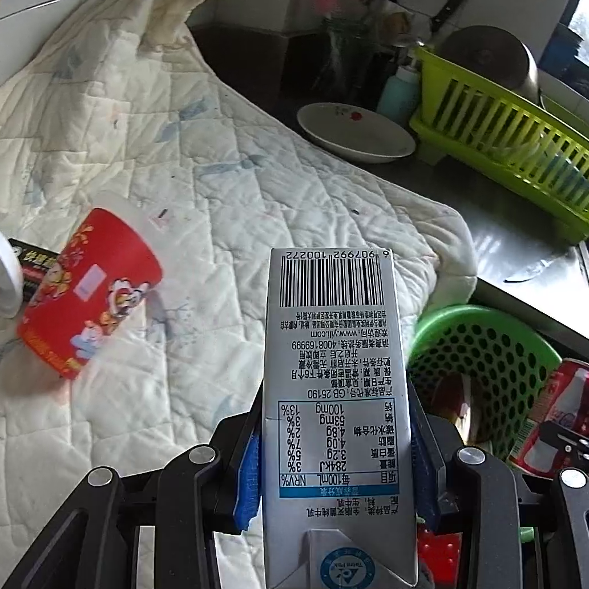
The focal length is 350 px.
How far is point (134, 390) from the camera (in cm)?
20.6
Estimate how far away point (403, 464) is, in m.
0.09
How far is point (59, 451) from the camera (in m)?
0.16
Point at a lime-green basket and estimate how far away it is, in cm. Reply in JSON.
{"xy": [555, 160], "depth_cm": 43.8}
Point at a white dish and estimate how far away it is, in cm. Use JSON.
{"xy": [358, 134], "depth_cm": 52.8}
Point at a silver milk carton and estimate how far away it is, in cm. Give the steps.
Position in the image: (335, 426)
Opposite edges: (262, 423), (408, 417)
Size in pixels = √((408 − 262)² + (423 − 417)²) = 146 px
Real size ≈ 4.0 cm
Depth = focal length × real size ÷ size in pixels = 350 × 4.0 ÷ 146 = 9.6 cm
